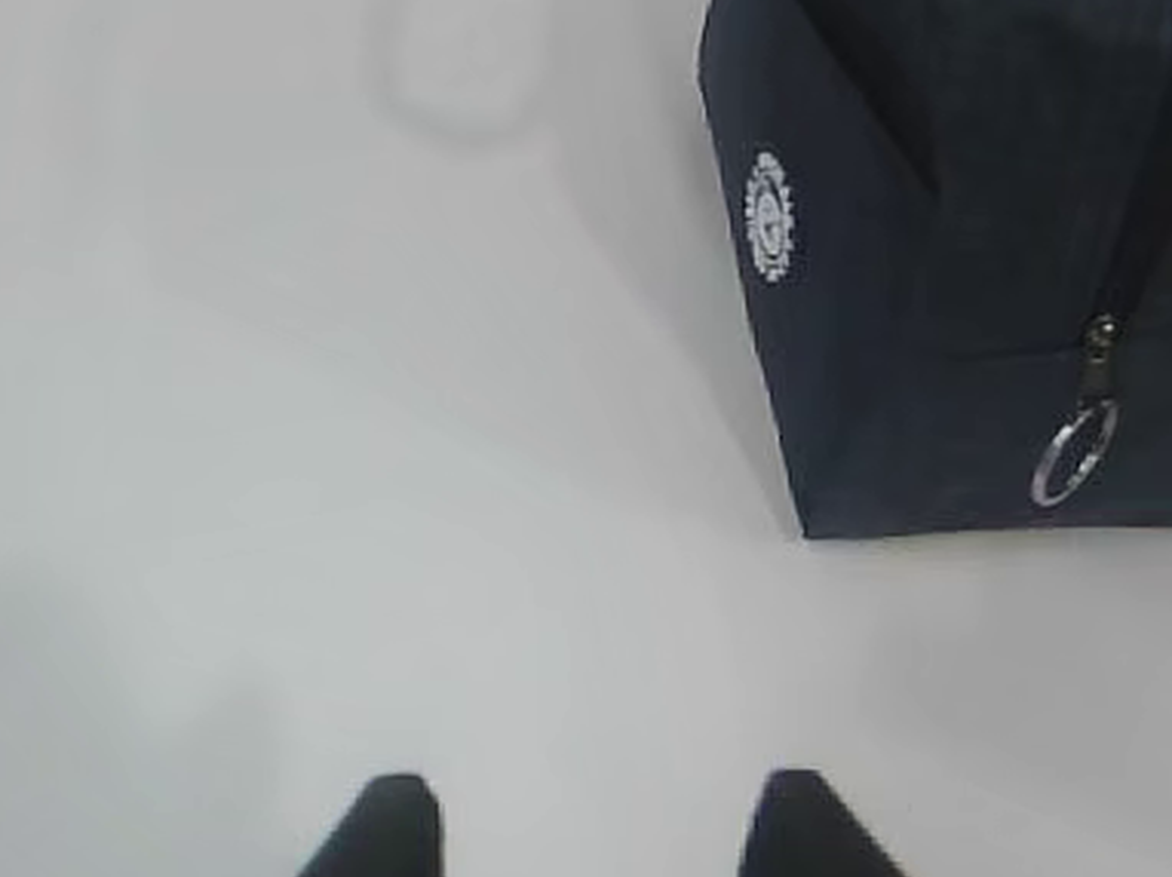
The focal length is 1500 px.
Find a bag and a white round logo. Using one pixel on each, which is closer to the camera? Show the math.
Bag: pixel (1060, 65), depth ≈ 29.6 cm
White round logo: pixel (765, 203), depth ≈ 40.3 cm
Depths: 29.6 < 40.3
Closer: bag
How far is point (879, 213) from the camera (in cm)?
34.1
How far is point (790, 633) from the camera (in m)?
0.40
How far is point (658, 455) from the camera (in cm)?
44.2
